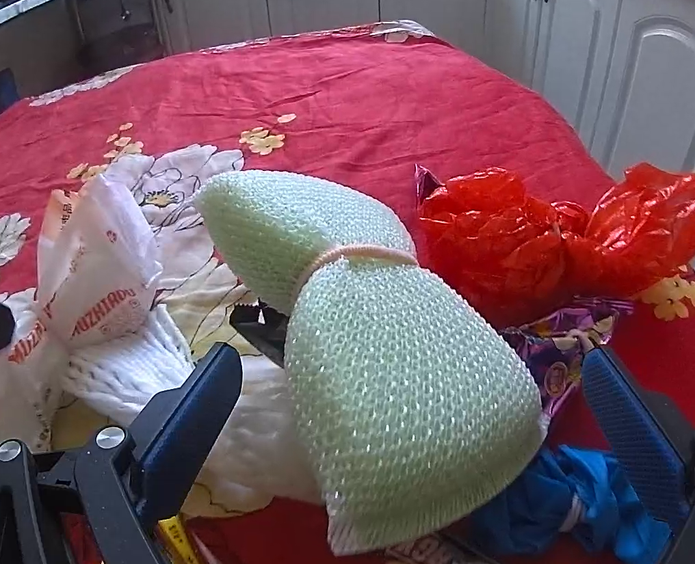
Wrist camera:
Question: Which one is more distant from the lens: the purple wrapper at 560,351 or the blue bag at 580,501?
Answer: The purple wrapper is the farther one.

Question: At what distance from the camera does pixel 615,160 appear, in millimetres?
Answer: 775 mm from the camera.

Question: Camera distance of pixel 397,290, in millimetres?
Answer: It's 106 mm away.

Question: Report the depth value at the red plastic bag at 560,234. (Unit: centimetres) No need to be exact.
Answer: Close to 16 cm.

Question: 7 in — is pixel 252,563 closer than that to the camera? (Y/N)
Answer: Y.

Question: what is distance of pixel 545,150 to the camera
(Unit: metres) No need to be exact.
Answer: About 0.26 m.

